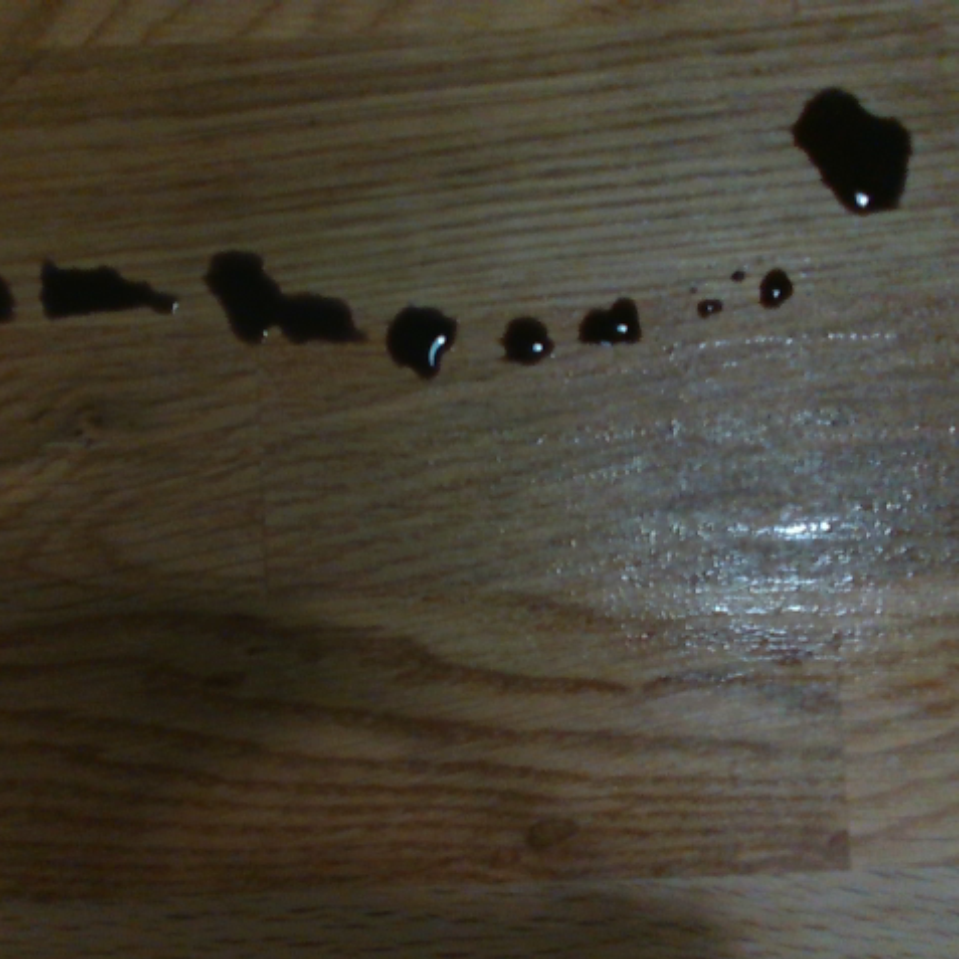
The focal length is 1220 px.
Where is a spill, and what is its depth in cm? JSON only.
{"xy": [423, 338], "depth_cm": 20.7}
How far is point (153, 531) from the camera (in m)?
0.206
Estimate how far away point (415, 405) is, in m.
0.207
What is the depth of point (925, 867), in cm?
20.3
